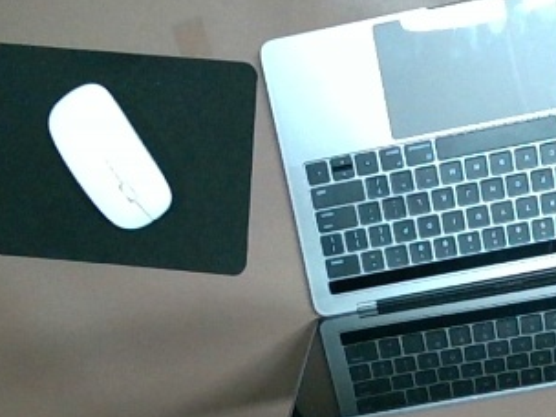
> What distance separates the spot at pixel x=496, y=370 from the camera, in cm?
37.3 cm
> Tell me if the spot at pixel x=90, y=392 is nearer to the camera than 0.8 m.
yes
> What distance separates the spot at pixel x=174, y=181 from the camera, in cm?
56.4 cm
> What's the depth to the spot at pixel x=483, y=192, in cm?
52.8 cm
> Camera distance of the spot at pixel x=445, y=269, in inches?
21.1 in
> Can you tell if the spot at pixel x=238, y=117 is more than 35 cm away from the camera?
yes
